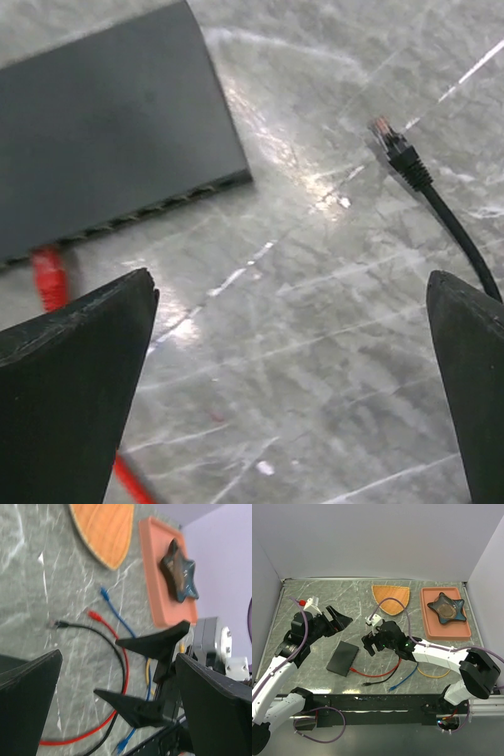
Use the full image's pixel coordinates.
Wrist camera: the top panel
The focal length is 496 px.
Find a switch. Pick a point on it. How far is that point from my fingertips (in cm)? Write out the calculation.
Where the fingertips would meet: at (288, 282), depth: about 14.9 cm
Switch: at (71, 136), depth: about 25.1 cm
Forward = object depth - fingertip depth = 25.1 - 14.9 = 10.2 cm
Right of the fingertips: about -11.5 cm
Down from the fingertips: about -6.2 cm
Straight-line distance = sqrt(forward^2 + right^2 + down^2) = sqrt(10.2^2 + (-11.5)^2 + (-6.2)^2) = 16.6 cm
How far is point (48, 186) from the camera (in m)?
0.249
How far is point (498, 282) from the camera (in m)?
0.256
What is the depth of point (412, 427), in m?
0.249
